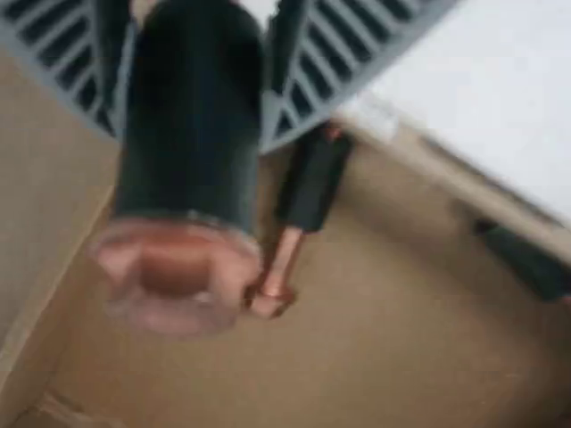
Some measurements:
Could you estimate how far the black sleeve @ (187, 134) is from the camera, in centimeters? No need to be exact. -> About 7 cm.
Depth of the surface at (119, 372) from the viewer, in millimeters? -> About 219 mm.
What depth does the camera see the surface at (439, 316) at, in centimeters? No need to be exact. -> About 23 cm.
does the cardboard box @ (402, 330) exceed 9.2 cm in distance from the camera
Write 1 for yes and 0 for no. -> 1
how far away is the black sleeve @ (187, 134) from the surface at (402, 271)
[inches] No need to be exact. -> About 7 in.
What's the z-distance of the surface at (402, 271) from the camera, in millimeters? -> About 227 mm.
